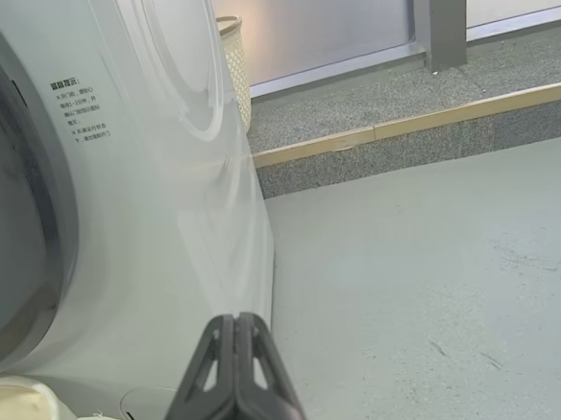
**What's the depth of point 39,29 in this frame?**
33.0cm

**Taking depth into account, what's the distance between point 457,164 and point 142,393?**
82.7cm

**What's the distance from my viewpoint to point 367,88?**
122.6cm

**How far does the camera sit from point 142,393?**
53.4cm

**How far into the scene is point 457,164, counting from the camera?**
107.3cm

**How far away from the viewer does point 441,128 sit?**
106.1cm

